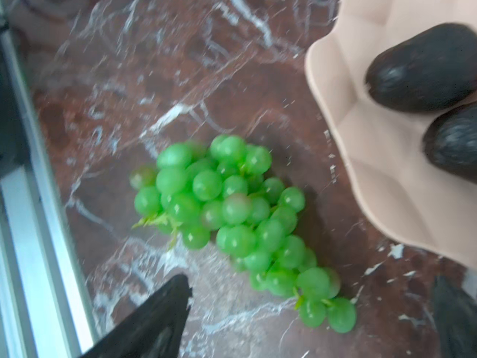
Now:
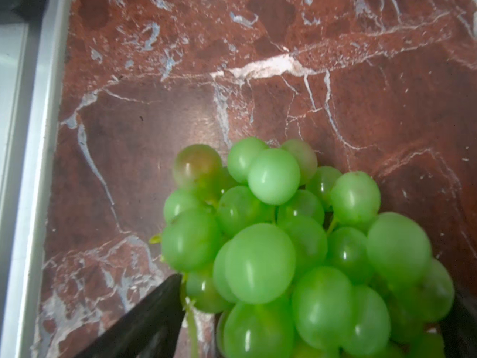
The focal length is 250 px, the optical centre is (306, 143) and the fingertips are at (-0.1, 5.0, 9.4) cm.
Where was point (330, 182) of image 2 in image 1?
[212, 147]
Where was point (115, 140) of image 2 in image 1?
[99, 197]
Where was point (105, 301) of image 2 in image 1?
[127, 279]
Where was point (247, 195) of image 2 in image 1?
[166, 170]
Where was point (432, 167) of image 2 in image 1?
[272, 118]
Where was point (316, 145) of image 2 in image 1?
[207, 139]
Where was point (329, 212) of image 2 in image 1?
[217, 161]
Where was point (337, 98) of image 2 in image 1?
[211, 112]
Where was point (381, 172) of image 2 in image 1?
[248, 134]
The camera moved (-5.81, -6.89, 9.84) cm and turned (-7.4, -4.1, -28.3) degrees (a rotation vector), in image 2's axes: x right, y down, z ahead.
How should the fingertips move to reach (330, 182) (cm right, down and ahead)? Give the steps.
Match in image 1: (212, 147)
Lens distortion: small
With the camera's turn undone = (212, 147) rotated by (7.4, 4.1, 28.3) degrees = (247, 75)
Parallax in y = 75 - 182 = -107 px
Pixels from centre = 75 - 143 = -68 px
Depth = (focal length * move down - pixels from centre * move ahead) / parallax = (250 * (-6.89) - (-68) * 9.84) / (-107) = (-1722.5 - (-669.12)) / (-107) = -1053.38 / (-107) = 9.8 cm
Right of the camera = (x - centre x) * depth / focal length = (330 - 306) * 9.8 / 250 = 0.9 cm
Down from the camera = (y - centre y) * depth / focal length = (182 - 143) * 9.8 / 250 = 1.5 cm
From the fingertips = (right, down, depth) - fingertips = (0.9, 1.5, 9.8) - (-0.1, 5.0, 9.4) = (1.0, -3.5, 0.4) cm
Between the fingers? no
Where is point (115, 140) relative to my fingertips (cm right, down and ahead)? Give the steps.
Match in image 1: (99, 197)
Lens distortion: small, but non-square pixels can throw off triangulation
Depth ~ 12.9 cm
Right of the camera = (x - centre x) * depth / focal length = (115 - 306) * 12.9 / 250 = -9.9 cm
Down from the camera = (y - centre y) * depth / focal length = (140 - 143) * 12.9 / 250 = -0.2 cm
From the fingertips = (right, down, depth) - fingertips = (-9.9, -0.2, 12.9) - (-0.1, 5.0, 9.4) = (-9.8, -5.2, 3.5) cm
Between the fingers? no
